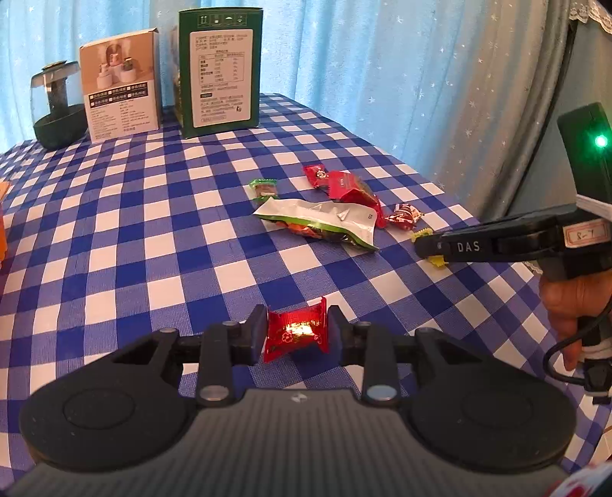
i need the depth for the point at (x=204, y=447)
About 42 millimeters.
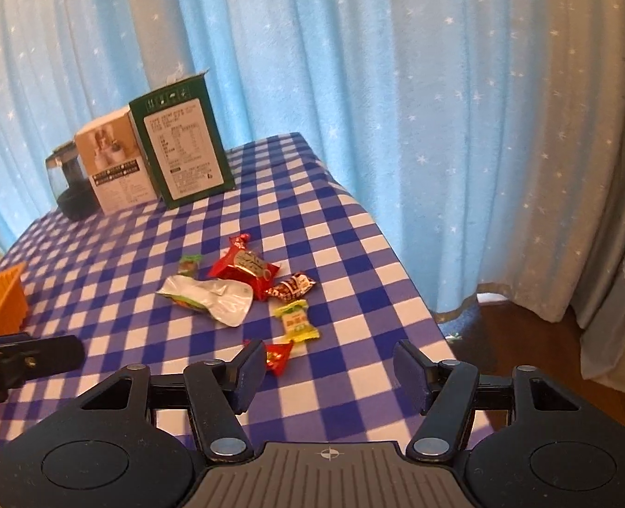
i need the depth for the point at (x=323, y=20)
About 682 millimeters.
